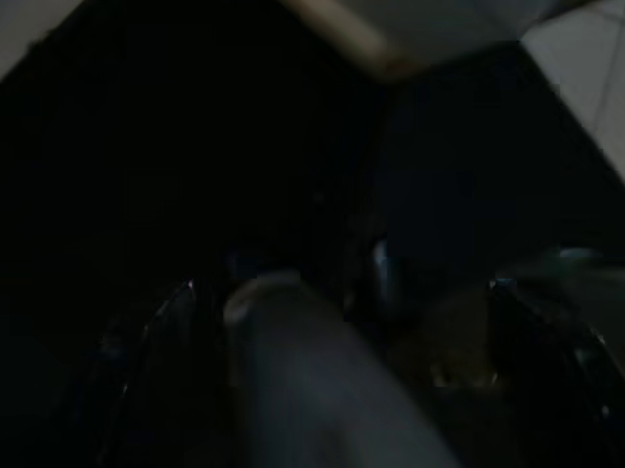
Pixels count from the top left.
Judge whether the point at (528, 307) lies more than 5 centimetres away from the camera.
yes
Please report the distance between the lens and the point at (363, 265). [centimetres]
63.0 centimetres
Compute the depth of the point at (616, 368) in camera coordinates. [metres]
0.077 metres
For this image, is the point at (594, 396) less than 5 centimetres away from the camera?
no
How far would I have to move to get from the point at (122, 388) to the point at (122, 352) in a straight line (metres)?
0.007 metres
